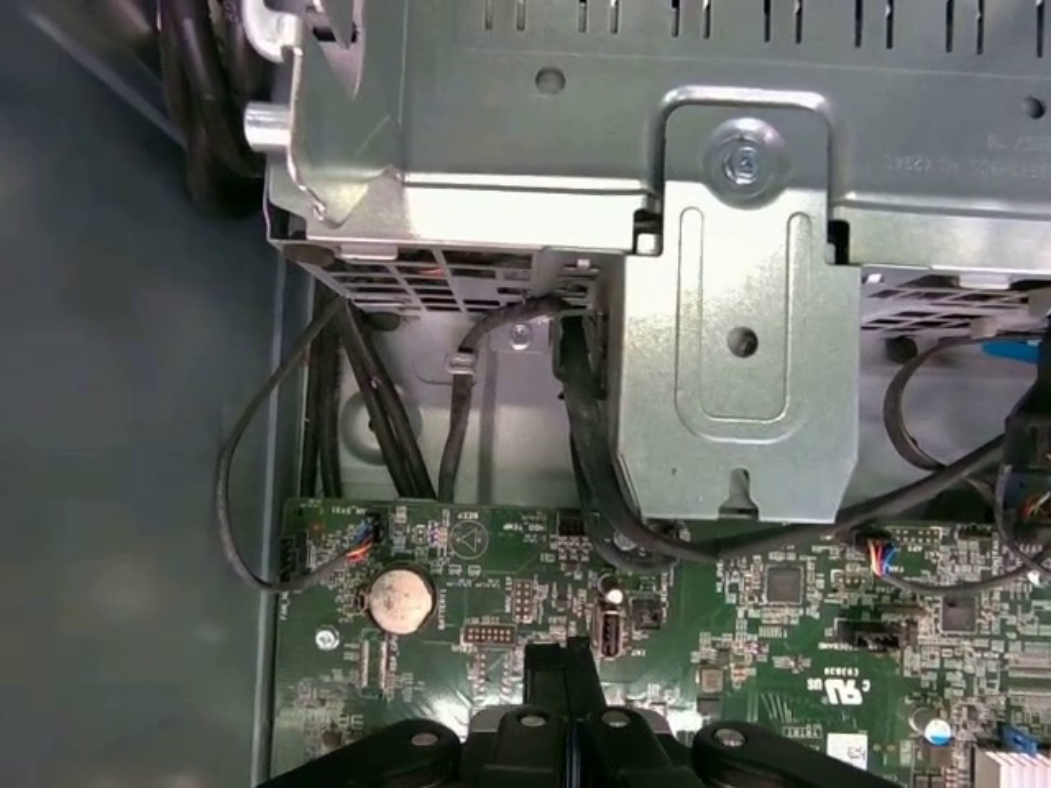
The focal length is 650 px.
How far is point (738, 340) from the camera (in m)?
0.13
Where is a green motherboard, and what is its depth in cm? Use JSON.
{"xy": [790, 641], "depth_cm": 20.9}
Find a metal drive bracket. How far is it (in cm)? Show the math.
Position in the image: (731, 324)
Edges: (734, 91), (734, 513)
Size in pixels = 513 − 91 = 422 px
Actual size ≈ 8.5 cm
Distance from the camera = focal length × actual size ÷ size in pixels = 650 × 8.5 ÷ 422 = 13.1 cm
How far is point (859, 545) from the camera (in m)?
0.20
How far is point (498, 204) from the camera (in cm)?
13.2
